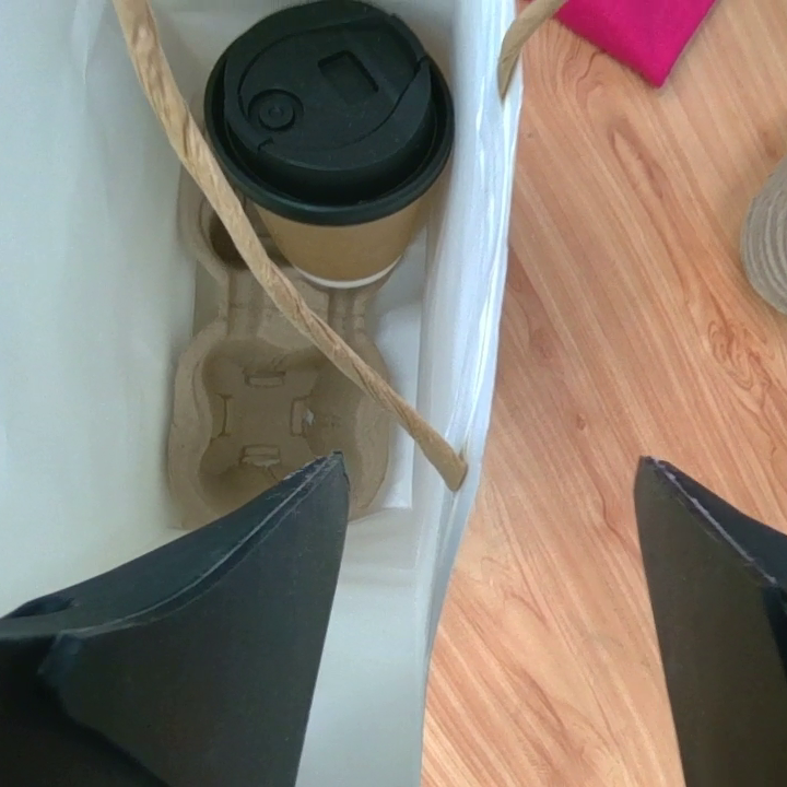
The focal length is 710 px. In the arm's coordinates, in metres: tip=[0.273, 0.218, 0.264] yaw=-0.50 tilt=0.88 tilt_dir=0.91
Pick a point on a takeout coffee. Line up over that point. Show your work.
Takeout coffee: pixel (329, 102)
Where the gripper would land: (410, 416)
Error right in the picture ≈ -0.037 m
Error up in the picture ≈ 0.114 m
Picture right, in the arm's axes = (cos(yaw), sin(yaw)) = (cos(-0.50), sin(-0.50)) = (0.878, -0.479)
Picture up, in the arm's axes = (-sin(yaw), cos(yaw)) = (0.479, 0.878)
Move = error right × picture right + error up × picture up = -0.037 × (0.878, -0.479) + 0.114 × (0.479, 0.878) = (0.022, 0.118) m
Goal = tip + move = (0.273, 0.218) + (0.022, 0.118) = (0.295, 0.336) m
Length of the move = √(0.022² + 0.118²) = 0.120 m
Lined up to begin with (within 0.02 m)? 0.120 ≥ 0.02, so no
